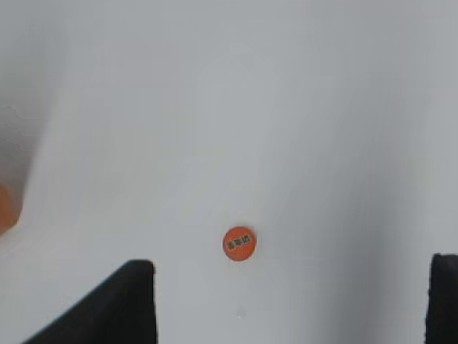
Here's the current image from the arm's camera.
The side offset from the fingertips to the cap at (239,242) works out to 4cm left.
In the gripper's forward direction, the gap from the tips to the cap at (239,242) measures 30cm.
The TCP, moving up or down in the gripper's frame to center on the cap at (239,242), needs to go 16cm down.
